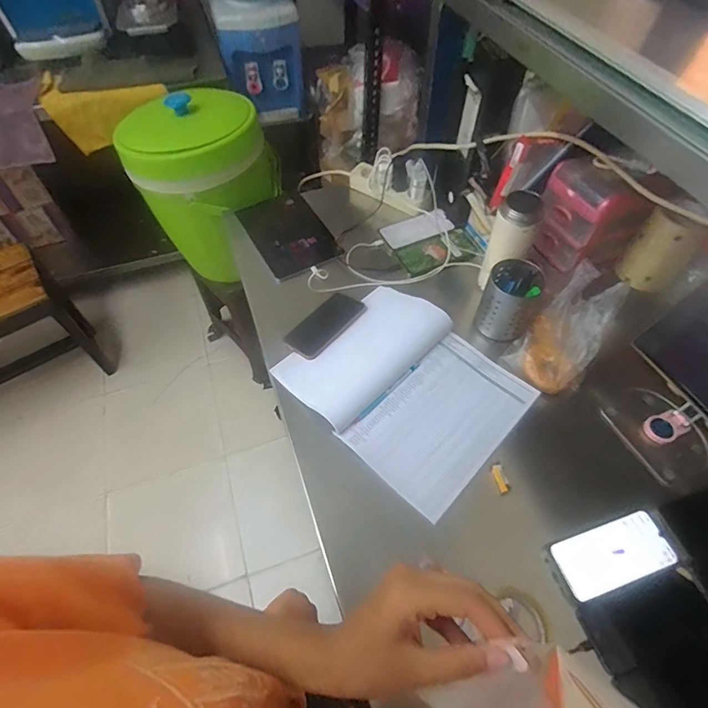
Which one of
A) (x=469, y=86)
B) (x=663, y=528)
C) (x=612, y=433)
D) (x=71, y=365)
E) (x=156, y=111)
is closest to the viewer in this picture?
(x=663, y=528)

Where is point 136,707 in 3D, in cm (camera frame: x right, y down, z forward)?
(-10.8, 17.5, 21.3)

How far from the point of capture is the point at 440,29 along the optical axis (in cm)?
84.4

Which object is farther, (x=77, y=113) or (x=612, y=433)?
(x=77, y=113)

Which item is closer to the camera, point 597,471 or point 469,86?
point 597,471

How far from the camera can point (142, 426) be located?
1587 mm

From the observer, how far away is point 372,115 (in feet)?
4.29

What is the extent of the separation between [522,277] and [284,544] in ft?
3.28

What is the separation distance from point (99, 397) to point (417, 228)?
1303mm

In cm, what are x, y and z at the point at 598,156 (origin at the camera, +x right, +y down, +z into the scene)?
(42.3, -34.0, 74.1)

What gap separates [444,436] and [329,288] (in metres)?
0.37

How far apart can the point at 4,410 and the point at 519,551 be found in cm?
164.5

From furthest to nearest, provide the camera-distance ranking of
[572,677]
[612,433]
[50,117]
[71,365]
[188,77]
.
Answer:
[71,365], [188,77], [50,117], [612,433], [572,677]

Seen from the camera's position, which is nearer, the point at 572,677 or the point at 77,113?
the point at 572,677

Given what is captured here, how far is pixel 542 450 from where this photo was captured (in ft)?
2.30

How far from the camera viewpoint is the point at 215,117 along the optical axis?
1007mm

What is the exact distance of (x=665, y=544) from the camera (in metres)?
0.60

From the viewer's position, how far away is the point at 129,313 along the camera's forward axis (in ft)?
5.57

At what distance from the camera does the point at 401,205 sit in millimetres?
982

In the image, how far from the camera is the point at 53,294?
152.1cm

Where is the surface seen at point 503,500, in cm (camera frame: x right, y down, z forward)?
(22.8, 22.3, 65.5)

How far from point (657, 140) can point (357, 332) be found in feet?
1.93

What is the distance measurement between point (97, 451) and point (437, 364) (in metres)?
1.35
